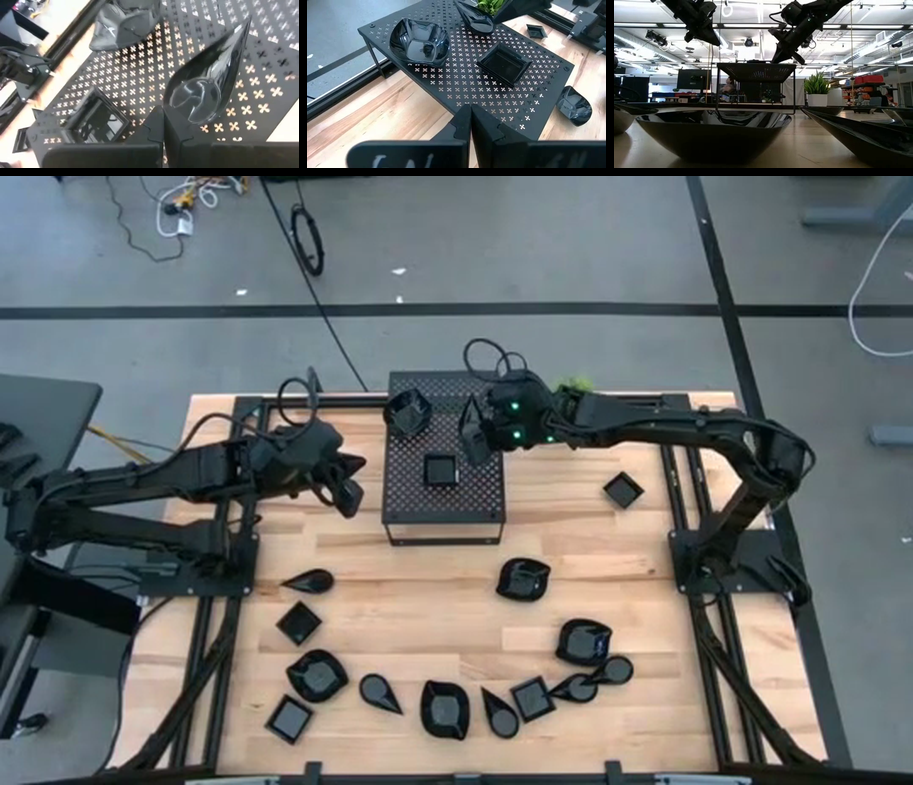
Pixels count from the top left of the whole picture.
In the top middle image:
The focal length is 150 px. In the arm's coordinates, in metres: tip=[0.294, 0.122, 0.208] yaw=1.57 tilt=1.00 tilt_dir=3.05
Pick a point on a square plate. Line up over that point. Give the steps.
Square plate: pixel (503, 62)
Spot straight below the gripper: (448, 165)
Error right in the image ≈ 0.068 m
Error up in the image ≈ 0.118 m
Image right, in the arm's axes = (cos(yaw), sin(yaw)) = (cos(1.57), sin(1.57)) = (0.001, 1.000)
Image up, in the arm's axes = (-sin(yaw), cos(yaw)) = (-1.000, 0.001)
Move = error right × image right + error up × image up = 0.068 × (0.001, 1.000) + 0.118 × (-1.000, 0.001) = (-0.118, 0.068) m
New position = tip + move = (0.294, 0.122) + (-0.118, 0.068) = (0.176, 0.190) m
Distance to move = √((-0.118)² + 0.068²) = 0.136 m
Lined up before moving (within 0.02 m)? 0.136 ≥ 0.02, so no
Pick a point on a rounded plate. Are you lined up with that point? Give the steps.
Rounded plate: pixel (419, 41)
Spot straight below the gripper: (448, 165)
Error right in the image ≈ -0.064 m
Error up in the image ≈ 0.153 m
Image right, in the arm's axes = (cos(yaw), sin(yaw)) = (cos(1.57), sin(1.57)) = (0.001, 1.000)
Image up, in the arm's axes = (-sin(yaw), cos(yaw)) = (-1.000, 0.001)
Move = error right × image right + error up × image up = -0.064 × (0.001, 1.000) + 0.153 × (-1.000, 0.001) = (-0.153, -0.064) m
New position = tip + move = (0.294, 0.122) + (-0.153, -0.064) = (0.141, 0.058) m
Distance to move = √((-0.153)² + (-0.064)²) = 0.166 m
Lined up (within 0.02 m)? 0.166 ≥ 0.02, so no
